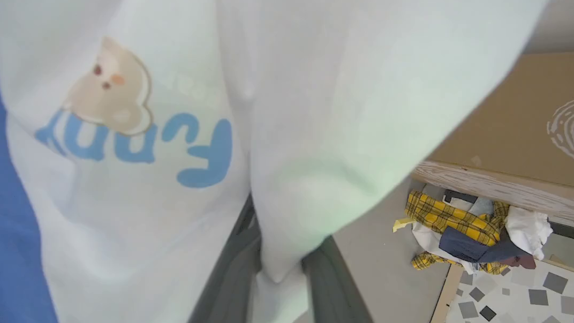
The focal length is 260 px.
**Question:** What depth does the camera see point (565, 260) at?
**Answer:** 117.6 cm

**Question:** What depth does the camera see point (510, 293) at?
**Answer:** 126.0 cm

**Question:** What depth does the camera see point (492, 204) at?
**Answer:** 85.3 cm

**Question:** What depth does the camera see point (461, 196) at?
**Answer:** 88.9 cm

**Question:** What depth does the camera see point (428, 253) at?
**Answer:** 117.0 cm

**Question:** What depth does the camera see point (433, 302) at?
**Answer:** 148.0 cm

